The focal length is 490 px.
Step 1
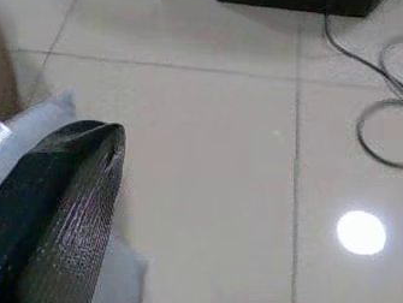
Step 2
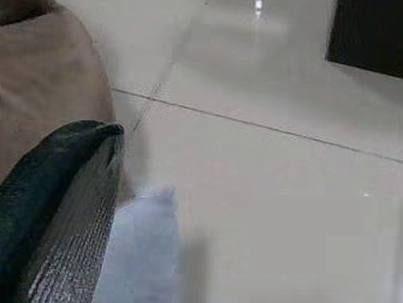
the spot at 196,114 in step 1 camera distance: 95.9 centimeters
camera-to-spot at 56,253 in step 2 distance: 7.2 centimeters
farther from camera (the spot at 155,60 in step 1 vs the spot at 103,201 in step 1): the spot at 155,60 in step 1
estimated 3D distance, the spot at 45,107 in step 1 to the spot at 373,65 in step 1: 72.3 centimeters
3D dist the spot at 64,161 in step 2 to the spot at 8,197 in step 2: 1.0 centimeters
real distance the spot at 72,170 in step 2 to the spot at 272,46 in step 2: 104.0 centimeters
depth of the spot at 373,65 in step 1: 101.4 centimeters
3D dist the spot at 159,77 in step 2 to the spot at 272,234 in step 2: 42.1 centimeters
